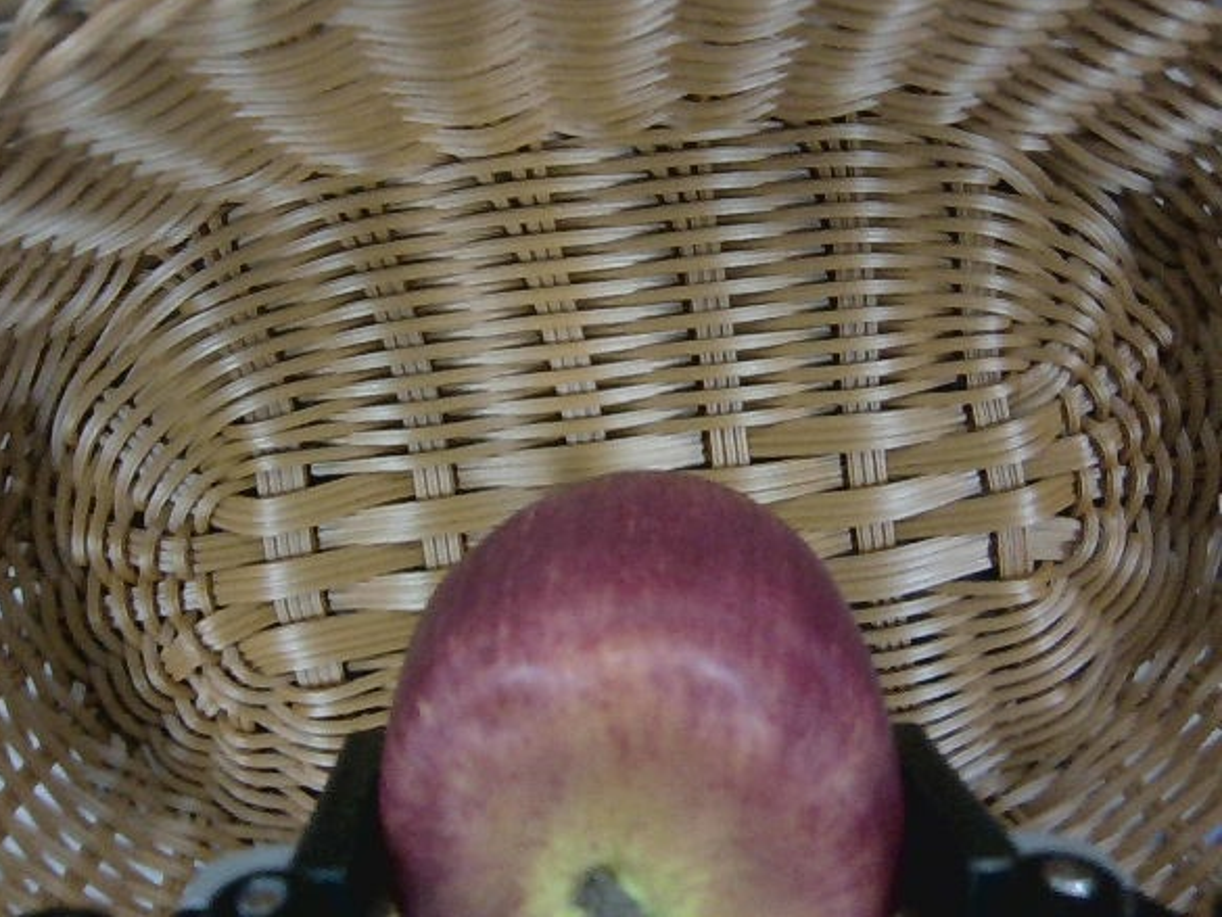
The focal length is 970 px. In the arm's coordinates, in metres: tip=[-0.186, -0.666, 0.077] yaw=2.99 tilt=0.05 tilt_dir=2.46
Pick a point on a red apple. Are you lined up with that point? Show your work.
Red apple: pixel (640, 727)
Where the gripper would land: (629, 765)
Gap right in the picture ≈ -0.003 m
Gap up in the picture ≈ 0.025 m
Picture right, in the arm's axes = (cos(yaw), sin(yaw)) = (cos(2.99), sin(2.99)) = (-0.989, 0.151)
Picture up, in the arm's axes = (-sin(yaw), cos(yaw)) = (-0.151, -0.989)
Move = gap right × picture right + gap up × picture up = -0.003 × (-0.989, 0.151) + 0.025 × (-0.151, -0.989) = (-0.001, -0.025) m
Target = tip + move = (-0.186, -0.666) + (-0.001, -0.025) = (-0.187, -0.691) m
Distance to move = √((-0.001)² + (-0.025)²) = 0.025 m
Lined up (within 0.02 m)? 0.025 ≥ 0.02, so no
